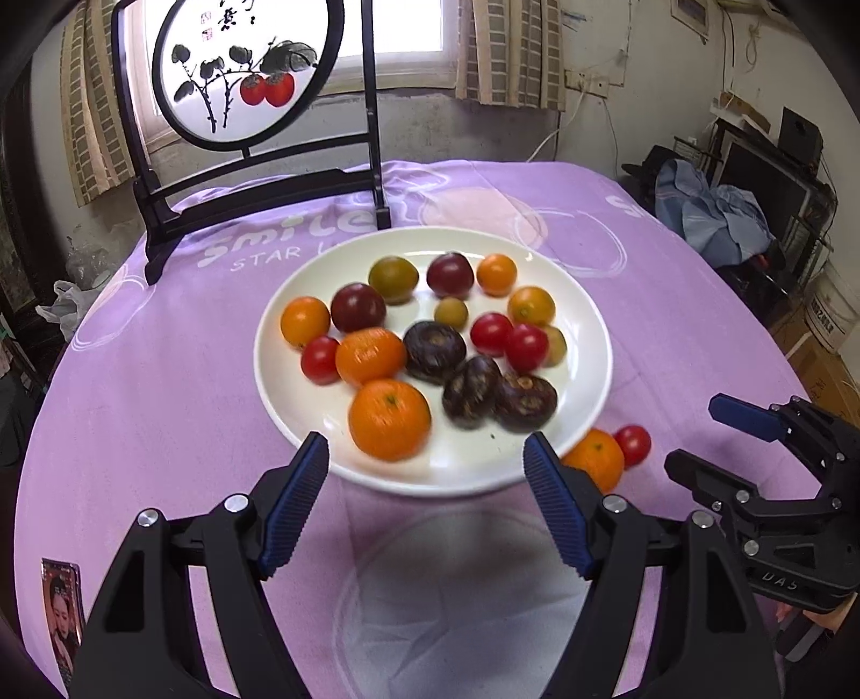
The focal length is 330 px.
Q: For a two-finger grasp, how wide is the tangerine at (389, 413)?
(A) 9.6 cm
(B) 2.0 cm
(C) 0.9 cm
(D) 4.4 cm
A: D
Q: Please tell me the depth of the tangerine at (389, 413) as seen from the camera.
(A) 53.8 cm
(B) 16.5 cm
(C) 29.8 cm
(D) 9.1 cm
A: B
